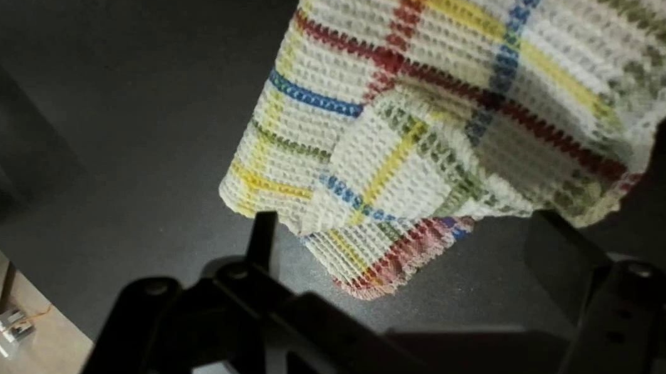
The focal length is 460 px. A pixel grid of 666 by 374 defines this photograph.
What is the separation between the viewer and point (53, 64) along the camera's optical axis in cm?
33.0

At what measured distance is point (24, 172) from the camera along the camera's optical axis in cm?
42.2

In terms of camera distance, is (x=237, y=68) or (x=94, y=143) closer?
(x=237, y=68)

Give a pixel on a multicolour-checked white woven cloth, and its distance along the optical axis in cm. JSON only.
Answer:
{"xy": [449, 72], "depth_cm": 18.1}

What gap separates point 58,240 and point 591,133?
45.8 cm

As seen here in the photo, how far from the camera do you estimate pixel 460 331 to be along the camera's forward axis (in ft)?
0.32

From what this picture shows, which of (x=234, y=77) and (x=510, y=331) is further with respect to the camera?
(x=234, y=77)

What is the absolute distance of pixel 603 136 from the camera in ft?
0.52

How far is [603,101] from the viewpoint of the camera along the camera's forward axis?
0.14 metres

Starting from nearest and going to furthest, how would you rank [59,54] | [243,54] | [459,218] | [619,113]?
[619,113] < [459,218] < [243,54] < [59,54]

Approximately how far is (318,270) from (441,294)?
0.07m

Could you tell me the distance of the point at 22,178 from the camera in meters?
0.43

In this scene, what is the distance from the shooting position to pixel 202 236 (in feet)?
1.06

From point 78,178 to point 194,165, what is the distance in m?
0.15

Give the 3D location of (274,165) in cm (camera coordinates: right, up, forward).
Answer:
(-2.9, 1.1, 22.8)

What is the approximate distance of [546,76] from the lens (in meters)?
0.16

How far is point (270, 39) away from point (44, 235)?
0.36m

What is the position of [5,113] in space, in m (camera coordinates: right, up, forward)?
(-0.286, 0.065, 0.394)
